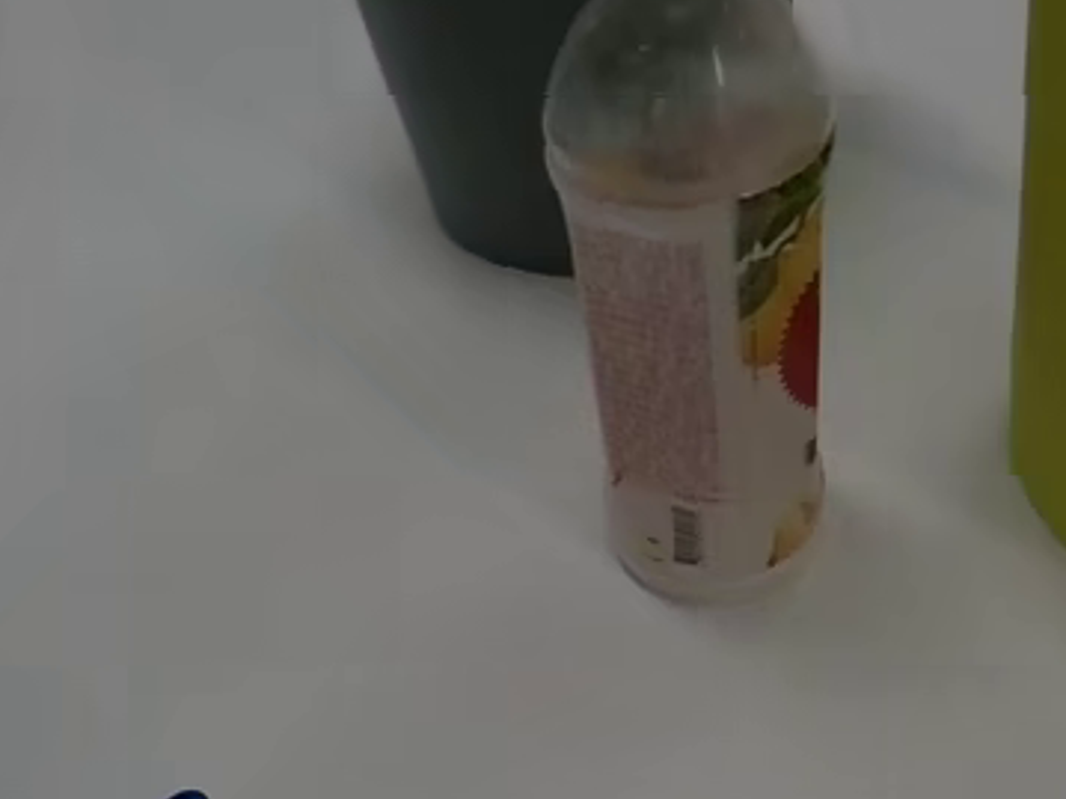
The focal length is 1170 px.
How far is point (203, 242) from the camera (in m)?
0.519
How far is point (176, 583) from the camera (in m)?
0.371
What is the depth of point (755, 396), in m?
0.297
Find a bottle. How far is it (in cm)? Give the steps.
Location: (687, 135)
Edges: (569, 219), (824, 176)
Size in the image = sqrt((824 - 569)**2 + (219 - 176)**2) = 259 px
Actual size ~ 5.9 cm
Depth = focal length * actual size / size in the image = 1170 * 5.9 / 259 = 26.7 cm
